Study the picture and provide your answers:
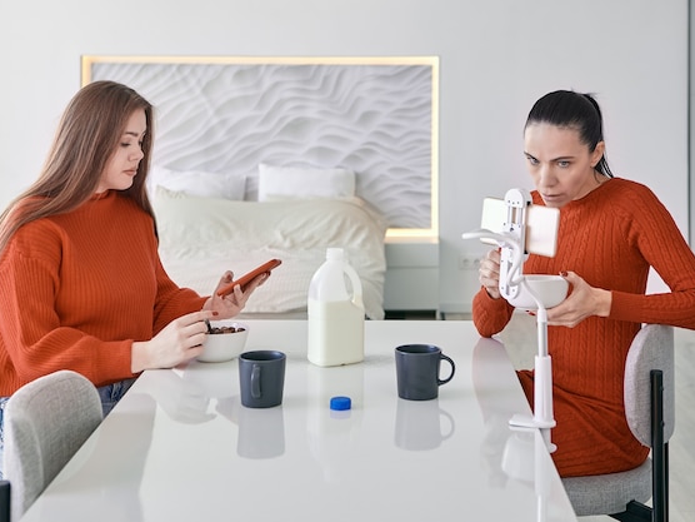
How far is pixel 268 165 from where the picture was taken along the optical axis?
18.8 ft

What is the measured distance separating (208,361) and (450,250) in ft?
13.4

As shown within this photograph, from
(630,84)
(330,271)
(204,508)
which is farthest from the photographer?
(630,84)

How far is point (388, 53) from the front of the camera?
564 centimetres

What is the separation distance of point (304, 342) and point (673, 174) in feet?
14.1

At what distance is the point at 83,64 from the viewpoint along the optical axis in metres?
5.72

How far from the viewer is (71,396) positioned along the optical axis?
1340 mm

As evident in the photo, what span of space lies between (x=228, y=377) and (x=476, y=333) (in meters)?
0.63

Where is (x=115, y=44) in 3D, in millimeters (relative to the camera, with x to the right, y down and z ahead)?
(-1444, -1347, 5666)

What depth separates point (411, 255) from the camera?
17.7 ft

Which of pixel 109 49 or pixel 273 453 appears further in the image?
pixel 109 49

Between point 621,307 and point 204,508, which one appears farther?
point 621,307

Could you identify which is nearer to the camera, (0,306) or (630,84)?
(0,306)

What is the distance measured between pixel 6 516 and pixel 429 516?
47cm

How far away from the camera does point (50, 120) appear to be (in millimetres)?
5679

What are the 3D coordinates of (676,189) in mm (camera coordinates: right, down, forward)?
(2012, -435, 5580)

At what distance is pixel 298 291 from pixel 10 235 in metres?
2.31

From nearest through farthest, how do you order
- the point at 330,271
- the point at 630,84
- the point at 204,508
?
the point at 204,508 < the point at 330,271 < the point at 630,84

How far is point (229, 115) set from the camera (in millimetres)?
5741

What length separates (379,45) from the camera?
564 cm

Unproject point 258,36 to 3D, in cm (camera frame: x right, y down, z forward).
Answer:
(-56, -139, 567)

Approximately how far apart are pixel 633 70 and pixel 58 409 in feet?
16.3

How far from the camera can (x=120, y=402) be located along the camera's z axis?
1448 millimetres
